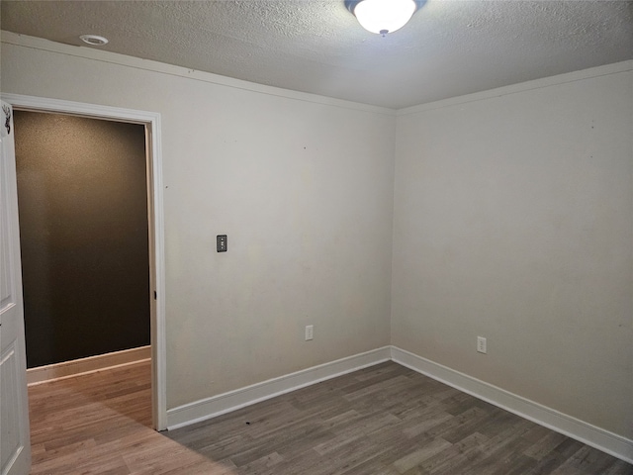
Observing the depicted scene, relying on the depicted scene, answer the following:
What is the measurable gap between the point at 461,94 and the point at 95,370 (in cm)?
389

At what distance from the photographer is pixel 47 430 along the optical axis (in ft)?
8.90

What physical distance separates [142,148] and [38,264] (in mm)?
1309

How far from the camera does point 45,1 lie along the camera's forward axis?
169 centimetres

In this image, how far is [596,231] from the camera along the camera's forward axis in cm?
256

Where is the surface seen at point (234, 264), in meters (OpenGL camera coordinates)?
(-0.59, -0.20, -2.97)

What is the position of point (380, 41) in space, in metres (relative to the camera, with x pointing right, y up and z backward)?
(0.32, 0.99, -2.06)

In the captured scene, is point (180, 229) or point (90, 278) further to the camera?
point (90, 278)

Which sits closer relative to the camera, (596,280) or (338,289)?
(596,280)

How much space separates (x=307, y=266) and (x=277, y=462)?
1.45 metres

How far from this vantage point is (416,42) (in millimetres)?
2074

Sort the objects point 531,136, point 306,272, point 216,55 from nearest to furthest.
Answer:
1. point 216,55
2. point 531,136
3. point 306,272

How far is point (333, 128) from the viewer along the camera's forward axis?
11.1 feet

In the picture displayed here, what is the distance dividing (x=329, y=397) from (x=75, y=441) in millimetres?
1750

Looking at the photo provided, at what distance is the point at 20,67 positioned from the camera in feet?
6.93

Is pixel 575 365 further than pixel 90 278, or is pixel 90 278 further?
pixel 90 278

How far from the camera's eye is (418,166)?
3641 mm

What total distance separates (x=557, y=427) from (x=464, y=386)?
0.72 meters

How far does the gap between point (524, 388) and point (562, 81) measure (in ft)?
7.00

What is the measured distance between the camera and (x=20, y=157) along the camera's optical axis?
3.17m

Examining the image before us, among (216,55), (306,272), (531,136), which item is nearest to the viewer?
(216,55)

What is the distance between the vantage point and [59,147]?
335cm

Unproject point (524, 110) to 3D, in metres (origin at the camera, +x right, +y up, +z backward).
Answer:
(1.46, 0.89, -2.87)
